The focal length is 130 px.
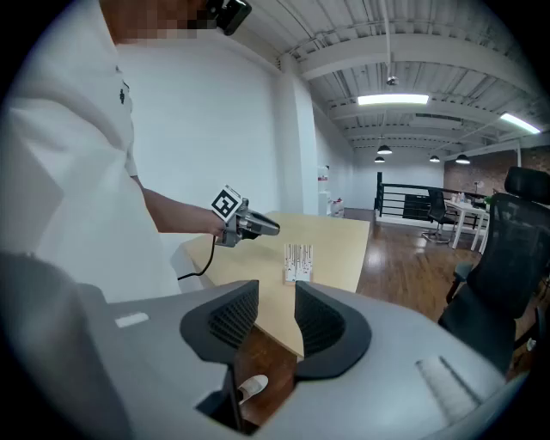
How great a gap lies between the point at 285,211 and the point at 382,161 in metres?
5.20

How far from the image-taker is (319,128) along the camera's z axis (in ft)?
7.83

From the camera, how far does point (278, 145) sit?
1428 millimetres

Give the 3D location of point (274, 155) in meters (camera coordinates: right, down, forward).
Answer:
(-0.026, -0.711, 1.405)

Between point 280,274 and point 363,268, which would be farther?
point 363,268

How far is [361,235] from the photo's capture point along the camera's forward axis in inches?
27.80

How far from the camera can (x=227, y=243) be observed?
1.114ft

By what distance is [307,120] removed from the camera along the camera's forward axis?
1.44 metres

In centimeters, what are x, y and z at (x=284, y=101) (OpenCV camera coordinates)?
(9.8, -141.7, 127.4)

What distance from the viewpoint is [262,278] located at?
0.45 metres

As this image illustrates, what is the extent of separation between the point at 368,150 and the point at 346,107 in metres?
2.99

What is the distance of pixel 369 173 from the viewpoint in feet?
14.77

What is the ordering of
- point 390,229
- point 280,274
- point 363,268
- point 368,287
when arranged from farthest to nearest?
point 390,229 → point 363,268 → point 368,287 → point 280,274

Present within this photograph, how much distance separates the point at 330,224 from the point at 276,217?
494 mm

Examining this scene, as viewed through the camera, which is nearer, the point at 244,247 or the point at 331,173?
the point at 244,247

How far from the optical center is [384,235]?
212.5 cm

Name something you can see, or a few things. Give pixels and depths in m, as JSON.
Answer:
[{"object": "small wooden holder", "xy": [296, 276], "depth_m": 0.424}, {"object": "card", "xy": [299, 257], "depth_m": 0.425}]

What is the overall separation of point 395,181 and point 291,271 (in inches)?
238.01
